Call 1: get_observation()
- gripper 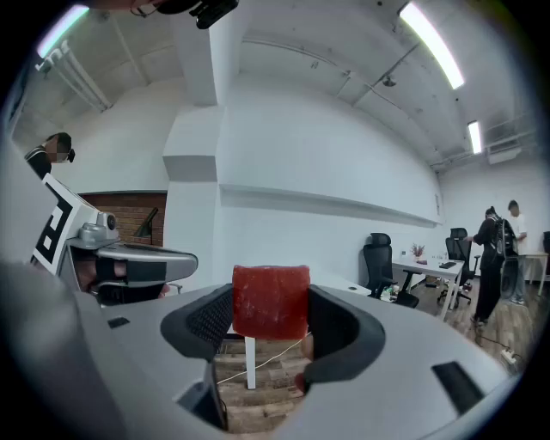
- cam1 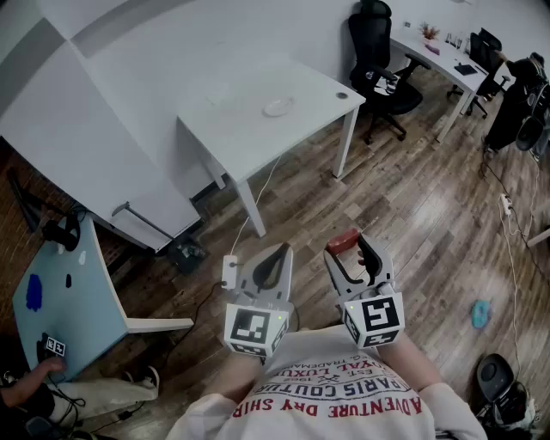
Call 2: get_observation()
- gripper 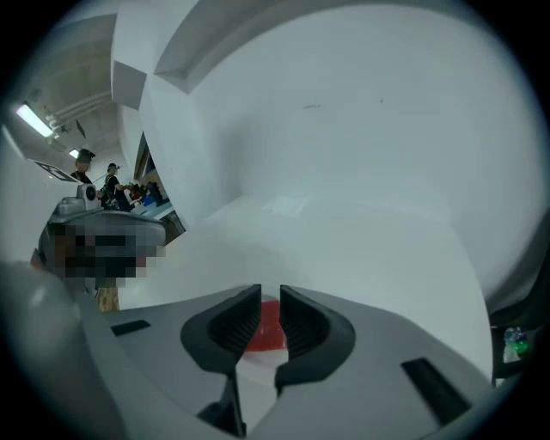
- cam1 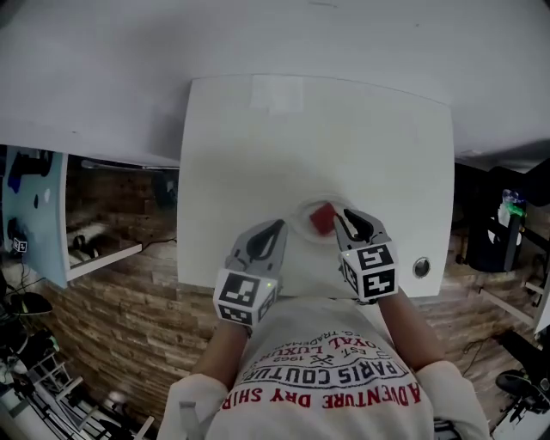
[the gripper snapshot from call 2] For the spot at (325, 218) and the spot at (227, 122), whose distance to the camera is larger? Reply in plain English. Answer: Probably the spot at (227, 122).
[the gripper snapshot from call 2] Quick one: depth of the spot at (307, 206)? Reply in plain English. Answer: 0.391 m from the camera.
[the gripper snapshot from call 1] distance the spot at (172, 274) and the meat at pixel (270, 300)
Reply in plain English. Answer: Around 0.113 m, point to point.
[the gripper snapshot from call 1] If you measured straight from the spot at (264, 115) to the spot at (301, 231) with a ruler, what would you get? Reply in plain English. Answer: Around 1.174 m.
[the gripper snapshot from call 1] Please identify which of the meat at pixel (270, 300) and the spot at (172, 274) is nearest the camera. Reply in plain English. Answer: The meat at pixel (270, 300) is the nearer one.
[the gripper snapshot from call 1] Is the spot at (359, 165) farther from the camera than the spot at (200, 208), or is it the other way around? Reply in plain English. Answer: the spot at (359, 165)
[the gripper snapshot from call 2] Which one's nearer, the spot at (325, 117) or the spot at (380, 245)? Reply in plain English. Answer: Closer: the spot at (380, 245)
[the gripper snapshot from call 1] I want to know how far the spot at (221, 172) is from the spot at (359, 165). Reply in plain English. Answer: 1.423 m or so.
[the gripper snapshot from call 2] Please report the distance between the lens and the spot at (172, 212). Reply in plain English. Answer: Its depth is about 0.917 m.
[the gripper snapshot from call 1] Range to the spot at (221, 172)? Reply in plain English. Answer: That's 0.923 m.
